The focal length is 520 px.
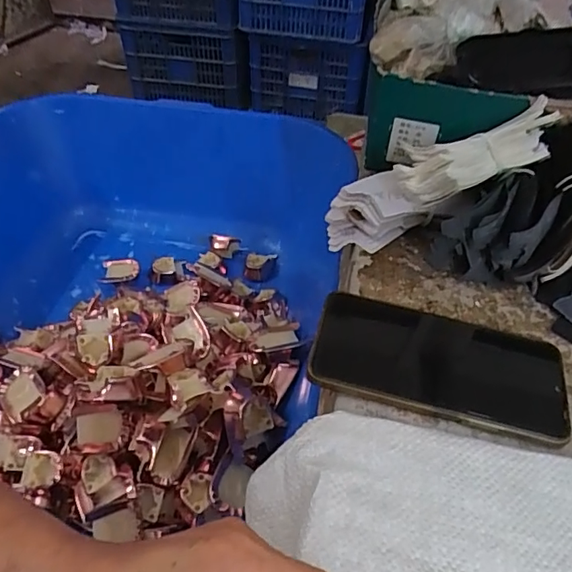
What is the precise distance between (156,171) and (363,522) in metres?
0.69

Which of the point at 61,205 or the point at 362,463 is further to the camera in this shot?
the point at 61,205

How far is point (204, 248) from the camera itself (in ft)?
2.50

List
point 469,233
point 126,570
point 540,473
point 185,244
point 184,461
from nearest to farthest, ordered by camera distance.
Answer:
point 126,570, point 540,473, point 469,233, point 184,461, point 185,244

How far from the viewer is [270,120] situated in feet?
2.36

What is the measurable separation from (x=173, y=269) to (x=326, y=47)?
4.679ft

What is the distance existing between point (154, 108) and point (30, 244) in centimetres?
27.4

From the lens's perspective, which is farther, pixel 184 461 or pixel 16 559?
pixel 184 461

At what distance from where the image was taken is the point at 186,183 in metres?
0.85

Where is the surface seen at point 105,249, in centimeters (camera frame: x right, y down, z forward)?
(-26.7, -5.5, 77.5)

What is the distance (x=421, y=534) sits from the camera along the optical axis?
10.74 inches

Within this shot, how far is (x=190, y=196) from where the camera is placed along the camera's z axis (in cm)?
87.3

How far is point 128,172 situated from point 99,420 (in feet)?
1.69

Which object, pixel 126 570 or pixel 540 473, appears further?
pixel 540 473

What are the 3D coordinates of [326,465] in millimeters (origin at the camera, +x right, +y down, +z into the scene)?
(23, 101, 296)

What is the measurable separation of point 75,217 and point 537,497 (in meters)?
0.71

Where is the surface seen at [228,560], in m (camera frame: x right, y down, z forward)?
(-0.023, 0.108, 0.208)

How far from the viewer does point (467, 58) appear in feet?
1.44

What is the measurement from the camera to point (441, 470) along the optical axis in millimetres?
293

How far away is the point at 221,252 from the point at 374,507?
516 mm

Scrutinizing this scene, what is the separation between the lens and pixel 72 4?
234.6cm

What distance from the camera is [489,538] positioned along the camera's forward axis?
272mm

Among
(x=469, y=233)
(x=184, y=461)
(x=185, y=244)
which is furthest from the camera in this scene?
(x=185, y=244)
